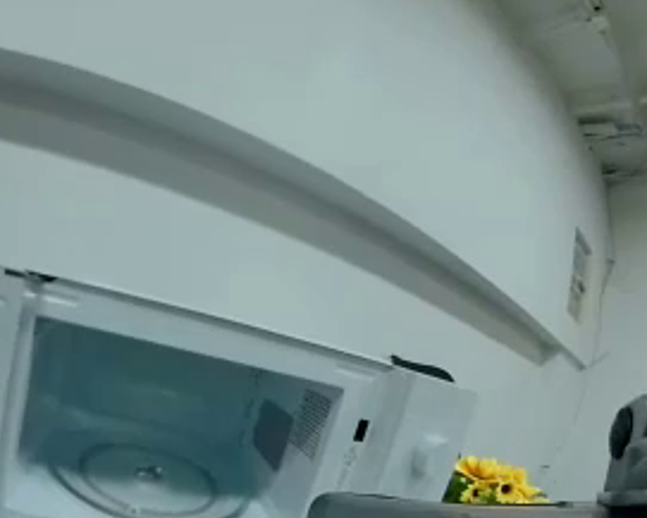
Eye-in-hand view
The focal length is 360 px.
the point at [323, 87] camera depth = 108.2 cm
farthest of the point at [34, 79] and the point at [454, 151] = the point at [454, 151]
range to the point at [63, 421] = 36.9 cm
